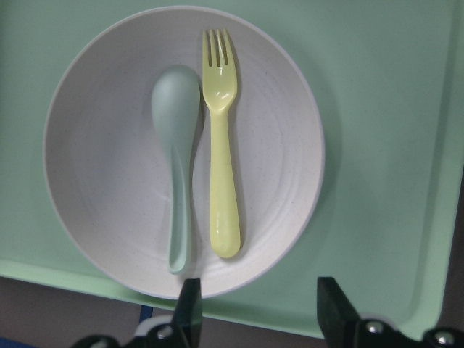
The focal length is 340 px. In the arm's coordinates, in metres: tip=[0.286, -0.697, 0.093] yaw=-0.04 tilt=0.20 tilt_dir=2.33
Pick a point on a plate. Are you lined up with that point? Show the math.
Plate: pixel (109, 177)
Spot straight below the gripper: (266, 265)
Error right in the image ~ -0.120 m
Error up in the image ~ 0.061 m
Image right, in the arm's axes = (cos(yaw), sin(yaw)) = (cos(-0.04), sin(-0.04)) = (0.999, -0.040)
Image up, in the arm's axes = (-sin(yaw), cos(yaw)) = (0.040, 0.999)
Move = error right * image right + error up * image up = -0.120 * (0.999, -0.040) + 0.061 * (0.040, 0.999) = (-0.117, 0.066) m
New position = tip + move = (0.286, -0.697) + (-0.117, 0.066) = (0.169, -0.631) m
Distance to move = sqrt((-0.117)**2 + 0.066**2) = 0.134 m
Lined up (within 0.02 m)? 0.134 >= 0.02, so no
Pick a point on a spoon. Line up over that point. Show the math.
Spoon: pixel (176, 90)
Spot straight below the gripper: (266, 265)
Error right in the image ~ -0.060 m
Error up in the image ~ 0.122 m
Image right, in the arm's axes = (cos(yaw), sin(yaw)) = (cos(-0.04), sin(-0.04)) = (0.999, -0.040)
Image up, in the arm's axes = (-sin(yaw), cos(yaw)) = (0.040, 0.999)
Move = error right * image right + error up * image up = -0.060 * (0.999, -0.040) + 0.122 * (0.040, 0.999) = (-0.055, 0.124) m
New position = tip + move = (0.286, -0.697) + (-0.055, 0.124) = (0.231, -0.573) m
Distance to move = sqrt((-0.055)**2 + 0.124**2) = 0.136 m
Lined up to begin with (within 0.02 m)? 0.136 >= 0.02, so no
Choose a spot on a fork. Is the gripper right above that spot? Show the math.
Fork: pixel (220, 74)
Spot straight below the gripper: (266, 265)
Error right in the image ~ -0.029 m
Error up in the image ~ 0.132 m
Image right, in the arm's axes = (cos(yaw), sin(yaw)) = (cos(-0.04), sin(-0.04)) = (0.999, -0.040)
Image up, in the arm's axes = (-sin(yaw), cos(yaw)) = (0.040, 0.999)
Move = error right * image right + error up * image up = -0.029 * (0.999, -0.040) + 0.132 * (0.040, 0.999) = (-0.024, 0.133) m
New position = tip + move = (0.286, -0.697) + (-0.024, 0.133) = (0.262, -0.564) m
Distance to move = sqrt((-0.024)**2 + 0.133**2) = 0.135 m
Lined up (within 0.02 m)? 0.135 >= 0.02, so no
